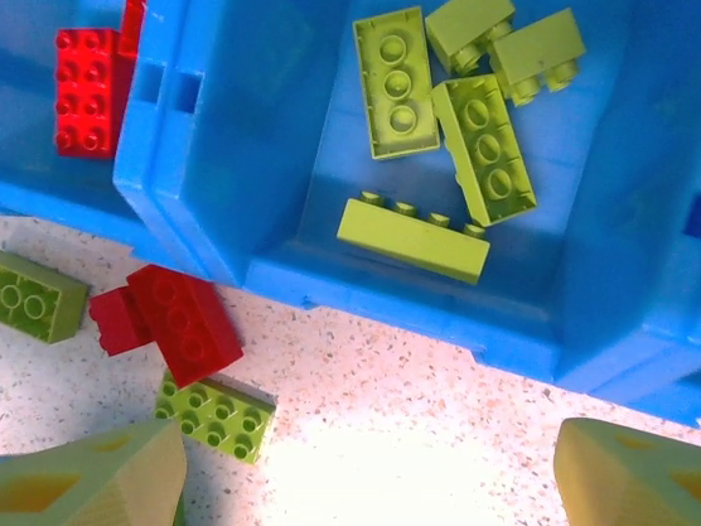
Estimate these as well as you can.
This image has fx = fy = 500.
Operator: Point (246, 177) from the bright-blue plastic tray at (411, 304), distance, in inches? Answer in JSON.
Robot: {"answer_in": 3.1}
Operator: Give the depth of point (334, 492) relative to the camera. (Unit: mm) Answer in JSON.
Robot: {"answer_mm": 265}
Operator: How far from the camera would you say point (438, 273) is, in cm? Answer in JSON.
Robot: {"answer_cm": 22.2}
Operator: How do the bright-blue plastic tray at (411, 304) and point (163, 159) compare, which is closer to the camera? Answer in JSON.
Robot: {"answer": "point (163, 159)"}
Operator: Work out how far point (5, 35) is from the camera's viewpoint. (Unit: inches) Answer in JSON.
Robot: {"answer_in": 9.7}
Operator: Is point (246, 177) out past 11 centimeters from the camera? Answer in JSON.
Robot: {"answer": true}
